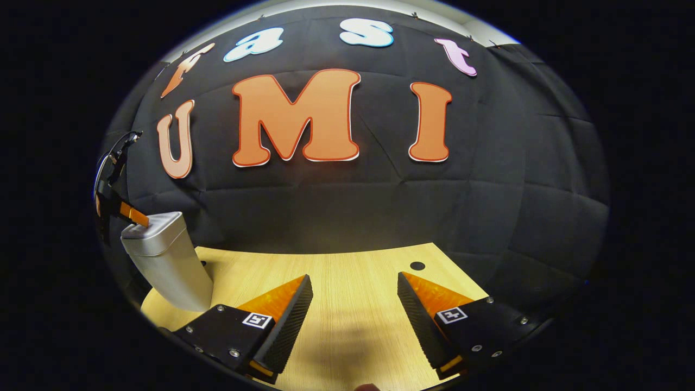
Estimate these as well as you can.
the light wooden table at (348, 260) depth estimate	59.4 centimetres
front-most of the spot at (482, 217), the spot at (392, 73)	The spot at (392, 73)
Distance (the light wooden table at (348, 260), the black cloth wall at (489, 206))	64.7 centimetres
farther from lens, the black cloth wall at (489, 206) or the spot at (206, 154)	The black cloth wall at (489, 206)
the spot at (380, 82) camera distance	39.7 centimetres
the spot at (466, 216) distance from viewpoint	61.8 centimetres
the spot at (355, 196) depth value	53.4 centimetres
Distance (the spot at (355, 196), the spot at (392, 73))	47.7 centimetres
